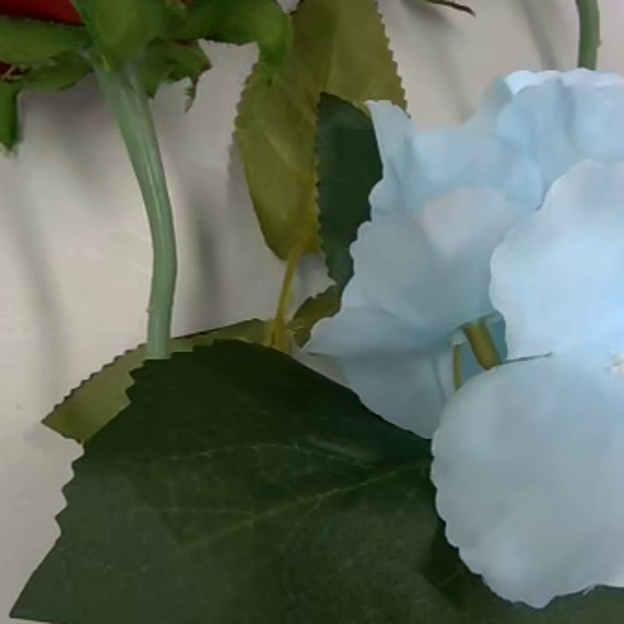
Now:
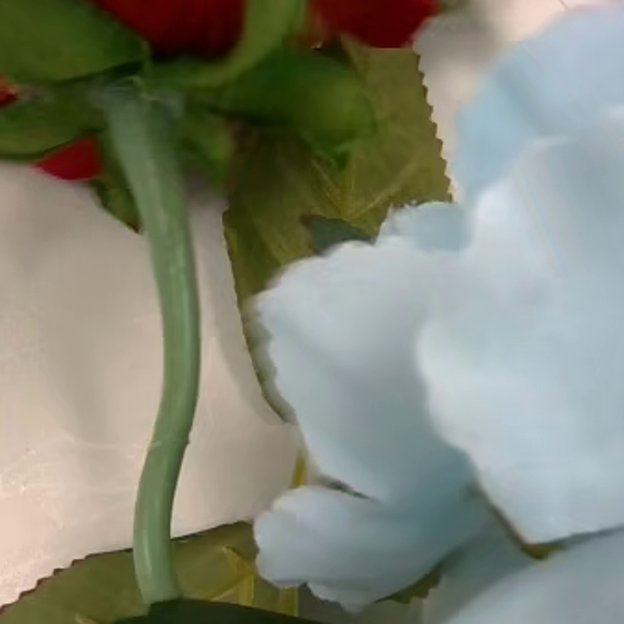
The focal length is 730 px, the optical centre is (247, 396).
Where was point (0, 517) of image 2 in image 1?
[67, 269]
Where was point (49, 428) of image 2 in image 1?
[113, 215]
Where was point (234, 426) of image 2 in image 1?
[239, 251]
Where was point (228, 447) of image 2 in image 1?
[232, 264]
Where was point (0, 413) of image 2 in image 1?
[80, 194]
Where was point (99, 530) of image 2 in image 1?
[134, 296]
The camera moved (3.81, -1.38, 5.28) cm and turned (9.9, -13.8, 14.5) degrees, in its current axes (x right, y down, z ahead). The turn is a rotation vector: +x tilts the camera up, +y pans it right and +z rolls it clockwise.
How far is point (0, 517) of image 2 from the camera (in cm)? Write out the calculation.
In image 1: (67, 269)
Lens distortion: small
With the camera's turn undone = (67, 269) rotated by (-9.9, 13.8, -14.5) degrees = (237, 423)
Shift in x = 237 - 0 = 237 px
Pixels from centre = 237 - 247 = -10 px
Depth = (focal length * move right - pixels from centre * move ahead) / shift = (730 * 3.81 - (-10) * 5.28) / 237 = (2781.3 - (-52.8)) / 237 = 2834.1 / 237 = 12.0 cm
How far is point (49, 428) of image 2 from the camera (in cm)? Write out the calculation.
In image 1: (113, 215)
Lens distortion: small
With the camera's turn undone = (113, 215) rotated by (-9.9, 13.8, -14.5) degrees = (266, 362)
Shift in x = 266 - 49 = 217 px
Pixels from centre = 266 - 247 = 19 px
Depth = (focal length * move right - pixels from centre * move ahead) / shift = (730 * 3.81 - 19 * 5.28) / 217 = (2781.3 - 100.32) / 217 = 2680.98 / 217 = 12.4 cm
